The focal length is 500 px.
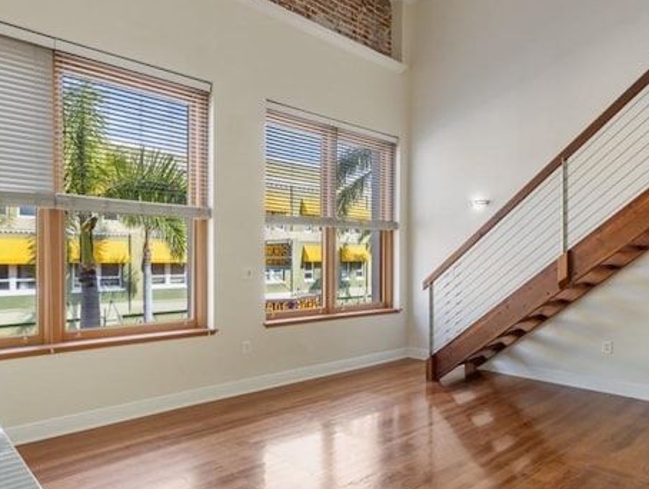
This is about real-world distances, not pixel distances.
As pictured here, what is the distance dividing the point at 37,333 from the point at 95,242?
79 centimetres

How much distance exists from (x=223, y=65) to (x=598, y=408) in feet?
14.5

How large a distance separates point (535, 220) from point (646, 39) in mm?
1827

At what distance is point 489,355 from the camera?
549 centimetres

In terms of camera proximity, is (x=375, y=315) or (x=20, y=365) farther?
(x=375, y=315)

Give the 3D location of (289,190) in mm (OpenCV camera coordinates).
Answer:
(-371, -555, 5281)

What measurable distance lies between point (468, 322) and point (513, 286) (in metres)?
0.69

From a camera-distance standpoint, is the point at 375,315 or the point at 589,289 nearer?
the point at 589,289

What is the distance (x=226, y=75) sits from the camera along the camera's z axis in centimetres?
457

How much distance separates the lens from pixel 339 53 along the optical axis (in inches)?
221

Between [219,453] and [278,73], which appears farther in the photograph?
[278,73]

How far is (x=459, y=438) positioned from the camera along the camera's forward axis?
11.7ft

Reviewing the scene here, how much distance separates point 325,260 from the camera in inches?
224

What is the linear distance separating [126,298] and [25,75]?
1.78 meters

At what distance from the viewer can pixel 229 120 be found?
15.0ft

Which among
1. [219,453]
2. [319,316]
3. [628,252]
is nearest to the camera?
[219,453]

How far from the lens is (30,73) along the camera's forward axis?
3491 mm

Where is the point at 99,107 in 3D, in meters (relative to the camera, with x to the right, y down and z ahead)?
(-1.75, -1.05, 3.88)

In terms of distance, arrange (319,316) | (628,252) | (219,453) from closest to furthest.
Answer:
(219,453)
(628,252)
(319,316)

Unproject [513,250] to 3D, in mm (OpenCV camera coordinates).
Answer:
(2005, 77, 5417)

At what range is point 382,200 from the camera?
6.29 metres

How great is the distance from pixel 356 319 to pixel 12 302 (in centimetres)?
350

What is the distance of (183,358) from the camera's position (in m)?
4.22
